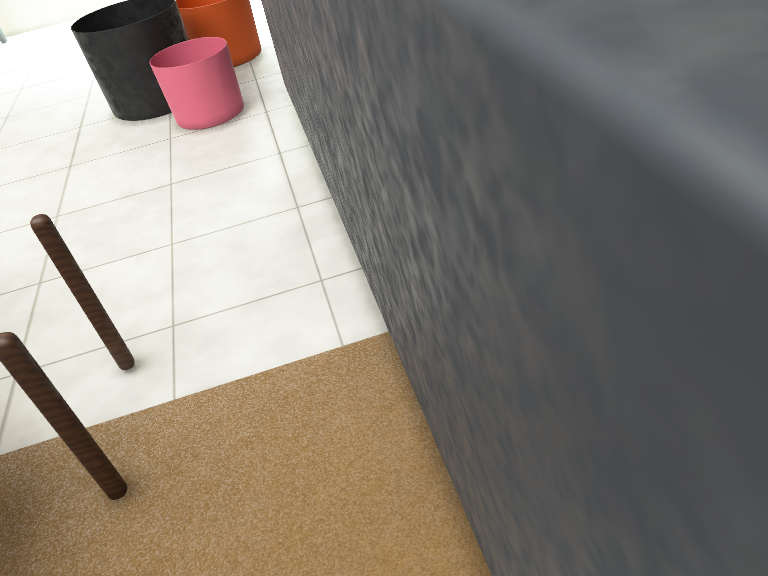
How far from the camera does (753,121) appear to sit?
187 millimetres

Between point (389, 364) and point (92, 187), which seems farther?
point (92, 187)

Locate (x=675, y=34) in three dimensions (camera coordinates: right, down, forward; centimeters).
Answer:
(11.0, -9.6, 24.4)

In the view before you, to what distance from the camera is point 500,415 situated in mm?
543

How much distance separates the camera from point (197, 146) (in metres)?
2.247

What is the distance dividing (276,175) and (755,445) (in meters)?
1.880

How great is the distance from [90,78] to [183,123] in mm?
1024

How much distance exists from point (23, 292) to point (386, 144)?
1428 mm

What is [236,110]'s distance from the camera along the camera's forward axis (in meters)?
2.375

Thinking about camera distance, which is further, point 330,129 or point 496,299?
point 330,129

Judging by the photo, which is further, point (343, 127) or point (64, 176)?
point (64, 176)

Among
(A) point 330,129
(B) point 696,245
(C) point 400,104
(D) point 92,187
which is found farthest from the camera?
(D) point 92,187

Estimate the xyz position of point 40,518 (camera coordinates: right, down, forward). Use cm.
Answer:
(-60.3, 40.4, 113.4)

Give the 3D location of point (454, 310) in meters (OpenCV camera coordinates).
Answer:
(0.065, 0.021, 0.598)

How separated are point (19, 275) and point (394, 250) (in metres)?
1.378

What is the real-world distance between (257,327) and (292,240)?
0.328 metres

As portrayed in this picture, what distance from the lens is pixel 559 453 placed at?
409 mm

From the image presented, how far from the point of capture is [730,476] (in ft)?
0.723

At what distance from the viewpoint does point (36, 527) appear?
1121mm

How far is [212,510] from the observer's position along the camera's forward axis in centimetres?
108.6

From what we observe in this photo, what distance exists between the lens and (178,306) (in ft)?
5.112

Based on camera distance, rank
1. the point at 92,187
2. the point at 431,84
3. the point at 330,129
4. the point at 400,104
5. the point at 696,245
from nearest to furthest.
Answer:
1. the point at 696,245
2. the point at 431,84
3. the point at 400,104
4. the point at 330,129
5. the point at 92,187

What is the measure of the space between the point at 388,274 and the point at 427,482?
34.6cm
